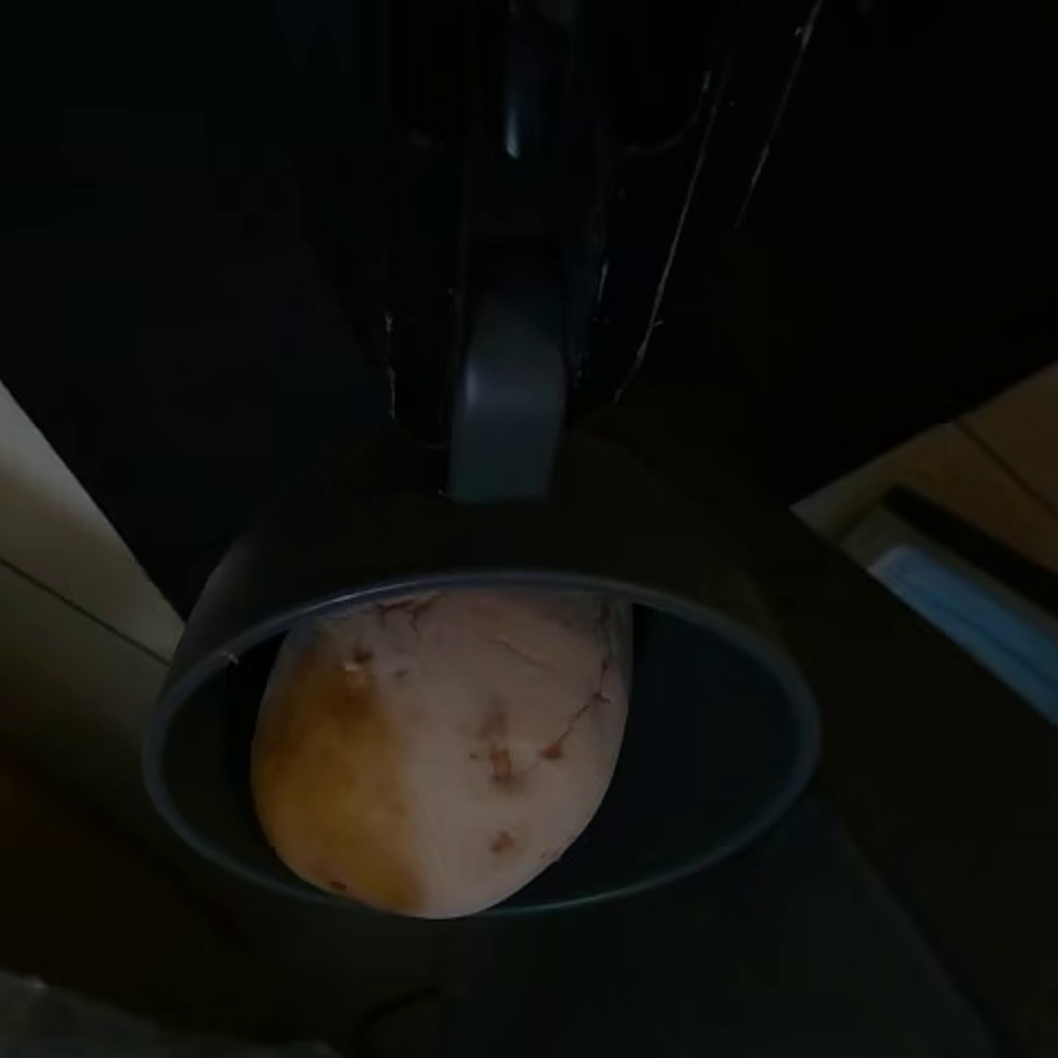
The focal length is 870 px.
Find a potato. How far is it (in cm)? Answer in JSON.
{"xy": [439, 732], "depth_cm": 11.3}
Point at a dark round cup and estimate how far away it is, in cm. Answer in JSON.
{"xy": [400, 545], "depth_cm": 8.7}
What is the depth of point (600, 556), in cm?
8.6
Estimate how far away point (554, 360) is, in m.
0.073
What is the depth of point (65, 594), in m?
0.746
